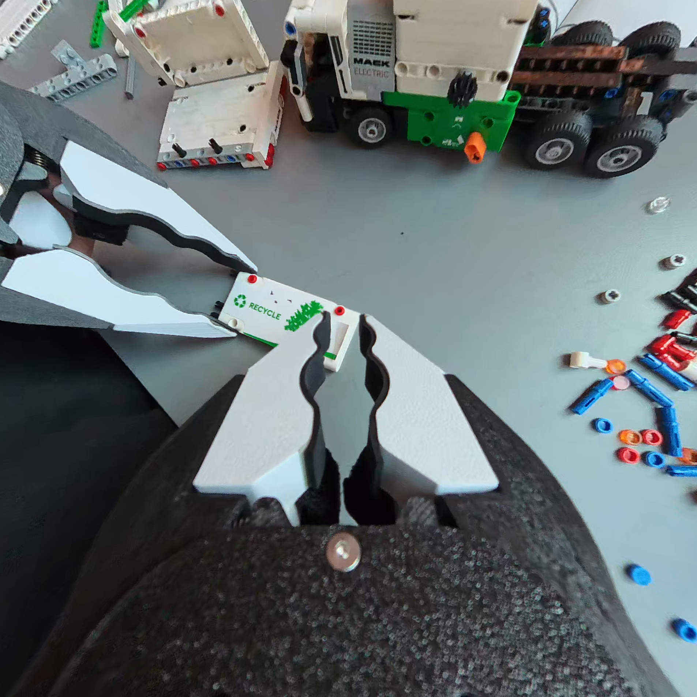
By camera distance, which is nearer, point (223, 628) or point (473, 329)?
point (223, 628)

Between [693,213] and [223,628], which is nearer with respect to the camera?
[223,628]

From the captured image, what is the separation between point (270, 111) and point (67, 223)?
0.483 ft

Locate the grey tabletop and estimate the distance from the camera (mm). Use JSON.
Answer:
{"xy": [472, 243], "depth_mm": 184}

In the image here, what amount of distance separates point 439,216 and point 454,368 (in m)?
0.099

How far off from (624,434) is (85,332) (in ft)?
1.162

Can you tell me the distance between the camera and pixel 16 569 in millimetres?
130

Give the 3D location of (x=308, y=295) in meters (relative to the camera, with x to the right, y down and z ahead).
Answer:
(-0.025, -0.034, 0.189)

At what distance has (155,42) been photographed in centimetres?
20.5

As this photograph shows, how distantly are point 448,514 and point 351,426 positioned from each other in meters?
0.121

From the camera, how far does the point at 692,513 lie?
14.4 centimetres

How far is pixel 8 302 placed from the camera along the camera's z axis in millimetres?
124

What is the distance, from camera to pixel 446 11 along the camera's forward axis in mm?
122

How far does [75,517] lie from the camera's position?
152mm

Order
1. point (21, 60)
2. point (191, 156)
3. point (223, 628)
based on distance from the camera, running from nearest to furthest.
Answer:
point (223, 628)
point (191, 156)
point (21, 60)

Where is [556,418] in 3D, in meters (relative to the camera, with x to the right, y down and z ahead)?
(0.114, 0.038, 0.161)

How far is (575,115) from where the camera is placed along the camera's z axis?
15.3 cm

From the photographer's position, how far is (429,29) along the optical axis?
12.9 cm
